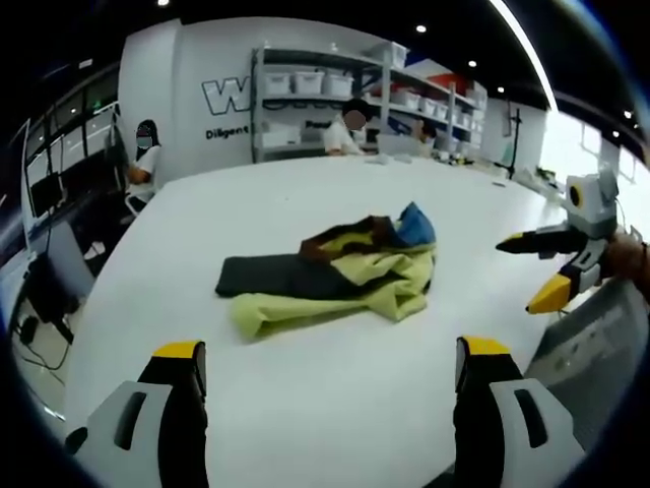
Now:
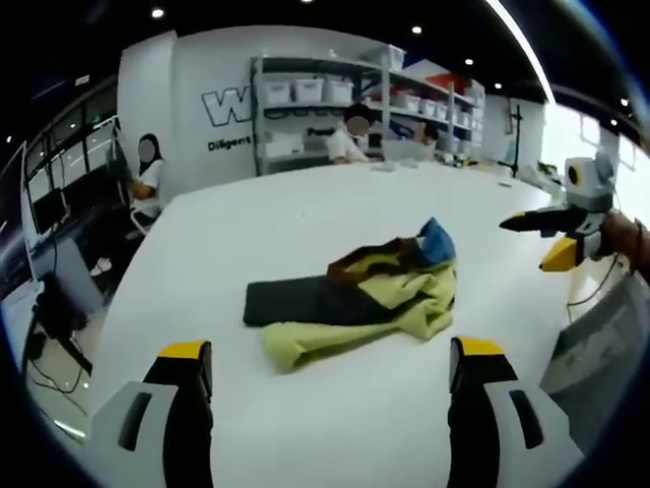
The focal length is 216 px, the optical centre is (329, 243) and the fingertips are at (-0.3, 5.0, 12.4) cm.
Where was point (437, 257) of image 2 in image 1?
[413, 239]
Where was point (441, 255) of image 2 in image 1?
[417, 238]
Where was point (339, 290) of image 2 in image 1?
[312, 267]
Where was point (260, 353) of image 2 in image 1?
[227, 321]
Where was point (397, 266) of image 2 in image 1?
[370, 245]
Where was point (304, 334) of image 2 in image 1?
[270, 305]
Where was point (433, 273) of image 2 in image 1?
[407, 255]
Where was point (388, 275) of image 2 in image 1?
[361, 253]
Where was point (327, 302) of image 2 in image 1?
[297, 277]
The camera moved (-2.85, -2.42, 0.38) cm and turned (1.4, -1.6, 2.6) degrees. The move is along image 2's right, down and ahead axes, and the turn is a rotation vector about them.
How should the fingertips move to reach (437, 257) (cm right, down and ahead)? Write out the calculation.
Match in image 1: (413, 239)
Lens distortion: too large to triangulate
Estimated depth ≈ 28.1 cm
Right of the camera ≈ 15.4 cm
Down from the camera ≈ 2.0 cm
Offset = (right, down, depth) − fingertips = (15.4, 2.0, 28.1) − (-0.3, 5.0, 12.4) = (15.7, -3.0, 15.7) cm
Between the fingers? no
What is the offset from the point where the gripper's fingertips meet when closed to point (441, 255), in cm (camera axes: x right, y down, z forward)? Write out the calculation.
Match in image 1: (417, 238)
Lens distortion: too large to triangulate
Estimated depth ≈ 28.6 cm
Right of the camera ≈ 16.4 cm
Down from the camera ≈ 1.8 cm
Offset = (right, down, depth) − fingertips = (16.4, 1.8, 28.6) − (-0.3, 5.0, 12.4) = (16.7, -3.2, 16.2) cm
Between the fingers? no
